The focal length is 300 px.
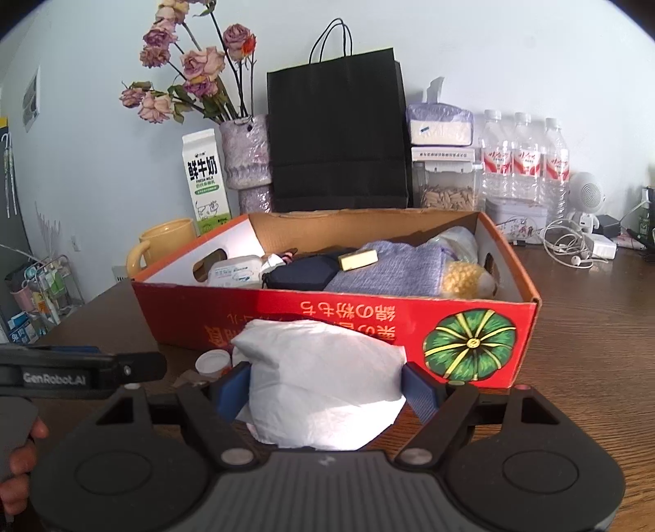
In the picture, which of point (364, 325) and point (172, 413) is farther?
point (364, 325)

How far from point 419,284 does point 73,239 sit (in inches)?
67.52

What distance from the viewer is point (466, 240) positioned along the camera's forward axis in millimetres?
290

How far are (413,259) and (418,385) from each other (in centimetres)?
14.7

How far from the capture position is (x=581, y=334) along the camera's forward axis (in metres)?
0.21

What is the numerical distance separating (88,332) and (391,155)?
52.7 cm

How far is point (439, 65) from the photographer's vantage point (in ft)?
1.41

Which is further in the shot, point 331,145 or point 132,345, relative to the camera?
point 331,145

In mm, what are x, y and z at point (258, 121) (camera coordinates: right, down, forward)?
(-135, -335, 509)

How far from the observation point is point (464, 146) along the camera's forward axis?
39.5 cm

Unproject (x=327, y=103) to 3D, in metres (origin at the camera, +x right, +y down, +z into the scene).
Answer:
(-0.002, -0.334, 0.455)

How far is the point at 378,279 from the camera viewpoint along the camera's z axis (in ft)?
0.74

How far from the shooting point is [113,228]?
0.98 meters

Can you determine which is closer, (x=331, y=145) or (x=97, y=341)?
(x=97, y=341)

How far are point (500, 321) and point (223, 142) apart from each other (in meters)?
0.59

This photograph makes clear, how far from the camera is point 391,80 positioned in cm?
38.7

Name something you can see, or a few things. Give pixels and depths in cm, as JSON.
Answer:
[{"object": "purple cloth", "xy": [393, 270], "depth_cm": 23.3}, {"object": "small yellow block", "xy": [357, 259], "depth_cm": 25.7}, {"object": "black paper bag", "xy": [338, 135], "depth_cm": 47.4}, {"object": "red cardboard box", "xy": [348, 319], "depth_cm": 18.5}]

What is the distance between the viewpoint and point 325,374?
12.8 cm
